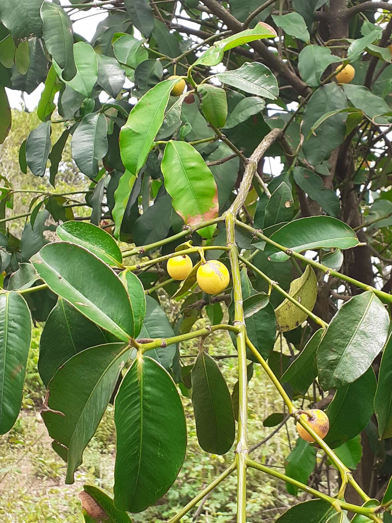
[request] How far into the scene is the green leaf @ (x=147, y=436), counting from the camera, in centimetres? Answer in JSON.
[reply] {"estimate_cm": 47.3}
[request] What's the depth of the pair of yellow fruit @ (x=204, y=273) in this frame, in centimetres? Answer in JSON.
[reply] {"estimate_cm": 59.8}
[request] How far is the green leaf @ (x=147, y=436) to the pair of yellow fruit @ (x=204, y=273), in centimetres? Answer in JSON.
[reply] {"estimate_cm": 17.0}
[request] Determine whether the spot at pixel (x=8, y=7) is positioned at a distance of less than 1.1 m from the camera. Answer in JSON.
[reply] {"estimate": true}
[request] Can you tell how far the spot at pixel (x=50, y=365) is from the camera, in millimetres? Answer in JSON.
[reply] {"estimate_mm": 563}
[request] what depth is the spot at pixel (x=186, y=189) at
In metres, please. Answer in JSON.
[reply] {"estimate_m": 0.674}
